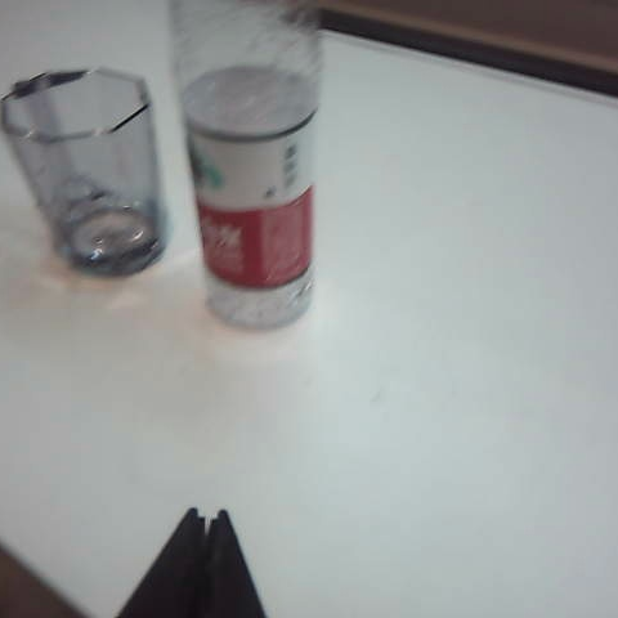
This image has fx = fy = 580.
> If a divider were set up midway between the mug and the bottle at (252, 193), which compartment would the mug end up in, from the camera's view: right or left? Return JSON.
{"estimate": "left"}
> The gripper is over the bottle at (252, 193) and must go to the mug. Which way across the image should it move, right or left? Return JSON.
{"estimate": "left"}
